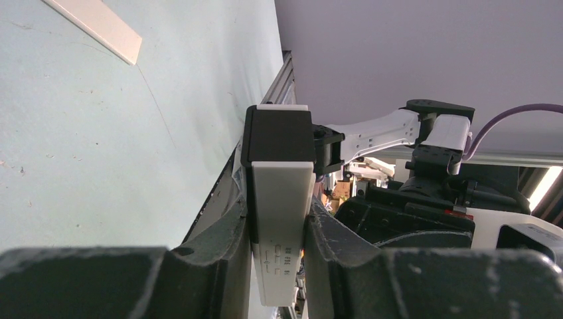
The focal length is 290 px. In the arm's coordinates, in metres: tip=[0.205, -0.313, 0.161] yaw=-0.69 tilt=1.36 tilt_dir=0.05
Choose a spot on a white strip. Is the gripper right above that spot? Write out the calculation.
White strip: pixel (88, 13)
Going straight down, the gripper lands at: (60, 179)
Gap right in the picture: about 0.031 m
Gap up in the picture: about 0.115 m
Picture right, in the arm's axes = (cos(yaw), sin(yaw)) = (cos(-0.69), sin(-0.69)) = (0.771, -0.637)
Picture up, in the arm's axes = (-sin(yaw), cos(yaw)) = (0.637, 0.771)
Move = gap right * picture right + gap up * picture up = 0.031 * (0.771, -0.637) + 0.115 * (0.637, 0.771) = (0.097, 0.069) m
Target = tip + move = (0.205, -0.313) + (0.097, 0.069) = (0.302, -0.244) m
Distance to move = sqrt(0.097^2 + 0.069^2) = 0.119 m
Lined up (within 0.02 m)? 0.119 >= 0.02, so no
